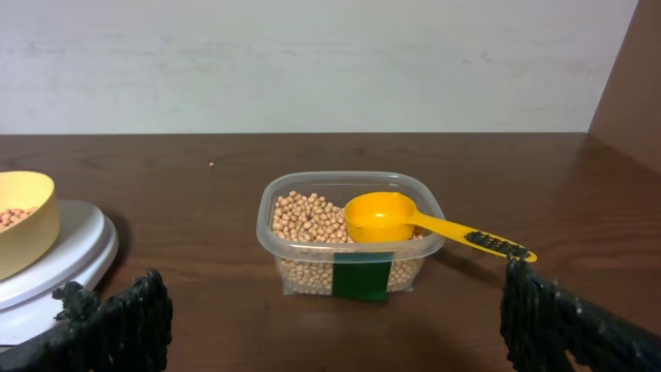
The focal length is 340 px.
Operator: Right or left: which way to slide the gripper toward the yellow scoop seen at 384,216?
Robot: right
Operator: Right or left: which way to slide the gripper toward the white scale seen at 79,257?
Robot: left
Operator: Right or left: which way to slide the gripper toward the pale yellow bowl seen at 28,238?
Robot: left
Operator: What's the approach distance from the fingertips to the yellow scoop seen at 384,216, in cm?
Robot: 20.0 cm
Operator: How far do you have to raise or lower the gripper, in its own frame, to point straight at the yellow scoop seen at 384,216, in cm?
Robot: down 8.5 cm
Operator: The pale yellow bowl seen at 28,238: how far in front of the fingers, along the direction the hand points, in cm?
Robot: 14.4 cm
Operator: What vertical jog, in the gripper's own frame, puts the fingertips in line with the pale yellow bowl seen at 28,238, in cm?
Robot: down 7.4 cm
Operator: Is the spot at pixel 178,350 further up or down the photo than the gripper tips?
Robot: down
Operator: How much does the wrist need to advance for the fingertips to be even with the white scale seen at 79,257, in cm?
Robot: 16.0 cm
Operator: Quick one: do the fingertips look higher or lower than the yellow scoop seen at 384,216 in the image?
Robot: lower
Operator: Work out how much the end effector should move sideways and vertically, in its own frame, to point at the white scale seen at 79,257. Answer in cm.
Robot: left 21.5 cm, then down 10.5 cm
